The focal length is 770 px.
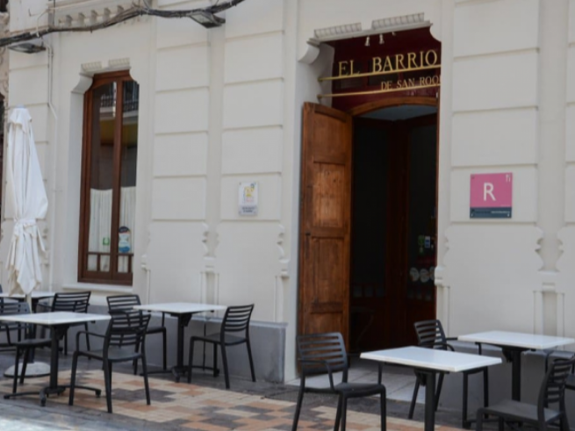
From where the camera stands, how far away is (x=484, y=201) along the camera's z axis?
25.5 feet

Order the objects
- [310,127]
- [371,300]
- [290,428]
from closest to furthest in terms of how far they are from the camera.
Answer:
1. [290,428]
2. [310,127]
3. [371,300]

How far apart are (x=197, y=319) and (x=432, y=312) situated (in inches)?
134

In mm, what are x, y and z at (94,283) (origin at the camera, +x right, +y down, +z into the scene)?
(-2902, 1017, 11667)

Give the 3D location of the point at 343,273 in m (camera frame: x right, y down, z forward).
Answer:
(0.73, 0.75, 9.90)

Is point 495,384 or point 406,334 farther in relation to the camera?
point 406,334

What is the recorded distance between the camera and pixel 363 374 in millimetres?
9598

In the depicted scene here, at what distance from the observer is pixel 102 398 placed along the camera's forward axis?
820 cm

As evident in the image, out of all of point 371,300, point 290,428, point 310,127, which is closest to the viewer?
point 290,428

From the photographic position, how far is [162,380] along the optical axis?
935 centimetres

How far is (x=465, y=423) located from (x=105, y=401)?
369 cm

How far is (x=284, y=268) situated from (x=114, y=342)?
239 centimetres

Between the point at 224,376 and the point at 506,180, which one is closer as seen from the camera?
the point at 506,180

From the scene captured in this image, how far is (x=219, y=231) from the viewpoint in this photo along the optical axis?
9957 mm

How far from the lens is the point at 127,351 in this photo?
7.86m

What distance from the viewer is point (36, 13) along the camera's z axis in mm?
12021

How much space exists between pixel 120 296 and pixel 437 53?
5467mm

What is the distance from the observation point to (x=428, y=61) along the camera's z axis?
930cm

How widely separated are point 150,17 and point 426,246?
511 centimetres

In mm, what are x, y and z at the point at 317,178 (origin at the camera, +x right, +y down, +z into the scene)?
(373, -460, 9579)

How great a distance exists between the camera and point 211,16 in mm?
9741

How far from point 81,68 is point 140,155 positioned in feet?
6.13

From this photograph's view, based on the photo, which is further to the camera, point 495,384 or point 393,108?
point 393,108
